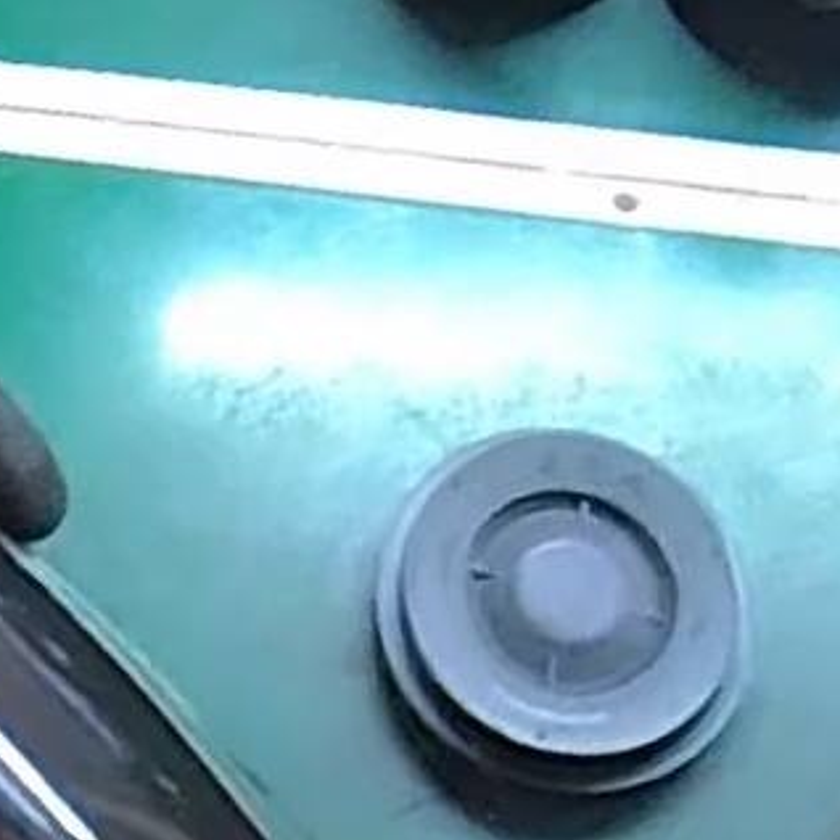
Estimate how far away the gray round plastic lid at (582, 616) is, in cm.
58.3
